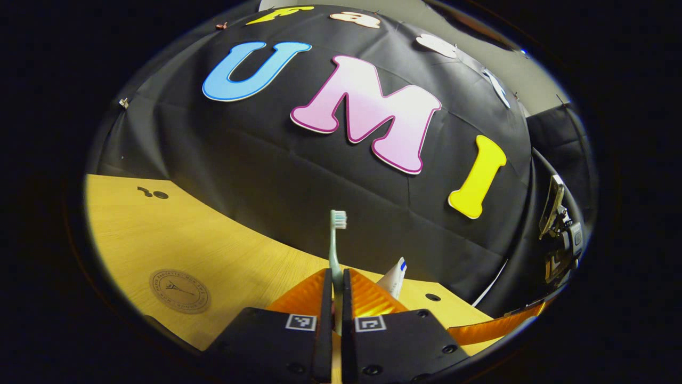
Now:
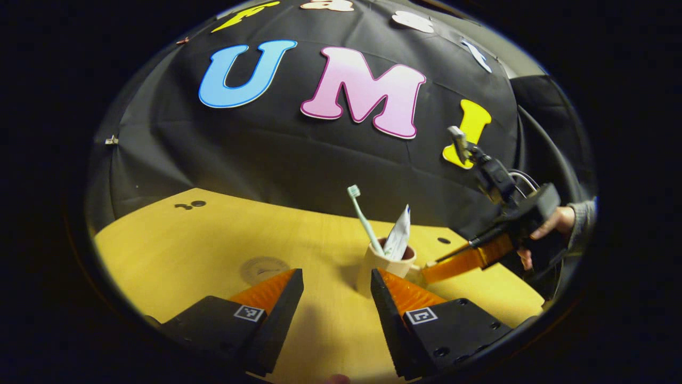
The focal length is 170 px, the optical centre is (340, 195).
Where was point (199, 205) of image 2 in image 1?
[160, 196]
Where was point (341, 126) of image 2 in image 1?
[333, 144]
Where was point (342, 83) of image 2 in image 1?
[345, 94]
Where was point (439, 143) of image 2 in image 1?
[446, 186]
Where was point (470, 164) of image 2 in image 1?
[477, 213]
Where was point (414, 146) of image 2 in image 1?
[416, 186]
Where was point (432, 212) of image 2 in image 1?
[425, 265]
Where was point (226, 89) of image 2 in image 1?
[227, 82]
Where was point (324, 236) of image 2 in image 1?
[275, 275]
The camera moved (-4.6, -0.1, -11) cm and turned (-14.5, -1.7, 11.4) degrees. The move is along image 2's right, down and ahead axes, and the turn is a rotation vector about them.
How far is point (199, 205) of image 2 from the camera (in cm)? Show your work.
Match in image 1: (160, 196)
Lens distortion: too large to triangulate
Depth ≈ 40.2 cm
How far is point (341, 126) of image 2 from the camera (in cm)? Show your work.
Match in image 1: (333, 144)
Lens distortion: too large to triangulate
Depth ≈ 45.9 cm
